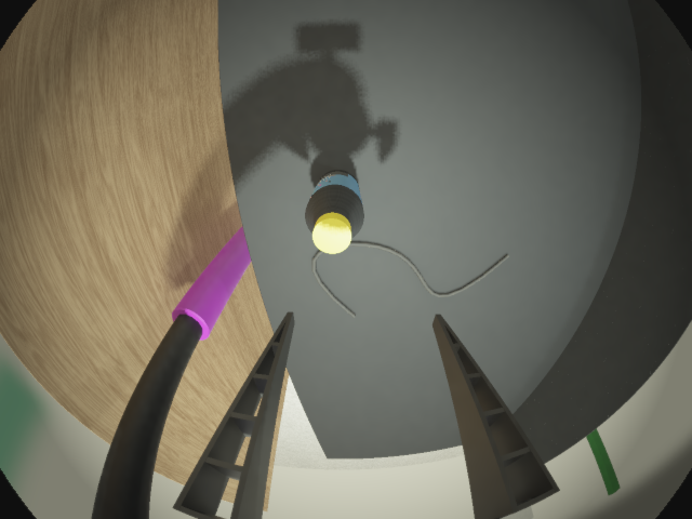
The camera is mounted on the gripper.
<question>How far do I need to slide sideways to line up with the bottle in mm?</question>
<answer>21 mm to the left</answer>
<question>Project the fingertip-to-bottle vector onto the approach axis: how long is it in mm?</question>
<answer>101 mm</answer>
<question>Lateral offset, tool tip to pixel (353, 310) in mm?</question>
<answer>1 mm to the left</answer>
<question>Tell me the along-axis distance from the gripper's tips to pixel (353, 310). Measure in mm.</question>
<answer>224 mm</answer>
